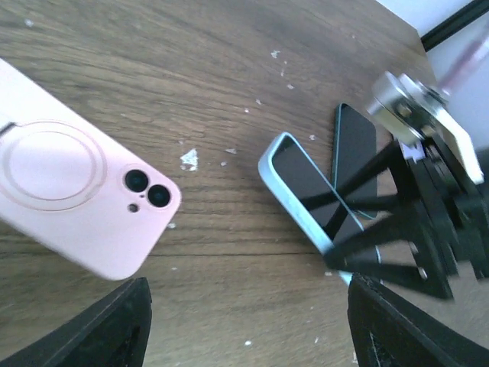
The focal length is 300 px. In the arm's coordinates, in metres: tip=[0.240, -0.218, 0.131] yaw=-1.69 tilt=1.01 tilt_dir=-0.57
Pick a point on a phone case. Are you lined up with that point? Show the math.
Phone case: pixel (269, 175)
Spot straight below the gripper: (141, 309)
Offset right in the image ≈ 0.057 m
Offset up in the image ≈ 0.083 m
Image right, in the arm's axes = (cos(yaw), sin(yaw)) = (cos(-1.69), sin(-1.69)) = (-0.119, -0.993)
Image up, in the arm's axes = (-sin(yaw), cos(yaw)) = (0.993, -0.119)
Move = offset right × image right + offset up × image up = 0.057 × (-0.119, -0.993) + 0.083 × (0.993, -0.119) = (0.076, -0.066) m
New position = tip + move = (0.240, -0.218) + (0.076, -0.066) = (0.316, -0.284) m
Length of the move = √(0.076² + (-0.066)²) = 0.101 m
Lined up (within 0.02 m)? 0.101 ≥ 0.02, so no
